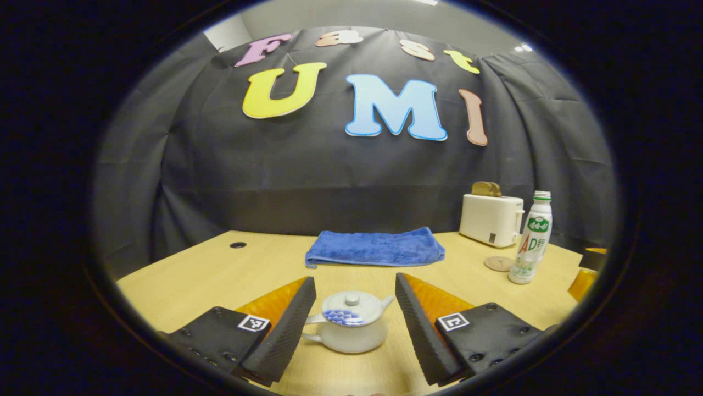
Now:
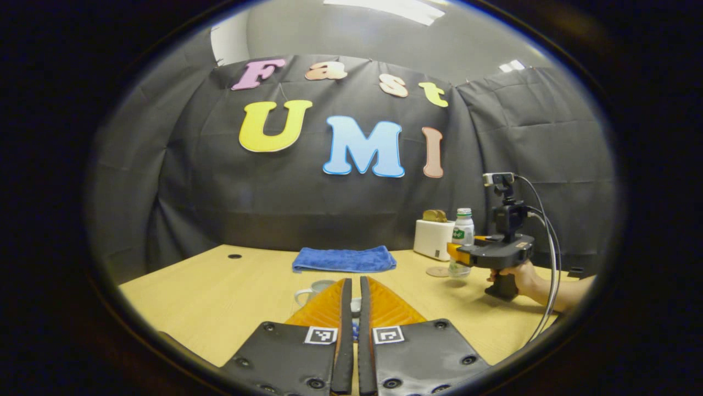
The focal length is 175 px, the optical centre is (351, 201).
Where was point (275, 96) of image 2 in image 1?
[283, 64]
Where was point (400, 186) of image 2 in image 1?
[441, 153]
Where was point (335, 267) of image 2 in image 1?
[365, 259]
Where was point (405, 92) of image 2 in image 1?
[432, 56]
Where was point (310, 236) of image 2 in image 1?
[332, 215]
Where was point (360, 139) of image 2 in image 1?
[389, 97]
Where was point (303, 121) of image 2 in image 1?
[317, 82]
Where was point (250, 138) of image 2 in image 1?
[255, 105]
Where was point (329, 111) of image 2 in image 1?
[348, 71]
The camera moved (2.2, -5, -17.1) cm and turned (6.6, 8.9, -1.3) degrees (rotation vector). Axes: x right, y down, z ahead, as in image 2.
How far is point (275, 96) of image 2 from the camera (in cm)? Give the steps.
Match in image 1: (283, 64)
Lens distortion: too large to triangulate
Depth by eye ≈ 72.7 cm
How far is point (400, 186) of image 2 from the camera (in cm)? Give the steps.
Match in image 1: (441, 153)
Lens distortion: too large to triangulate
Depth by eye ≈ 82.4 cm
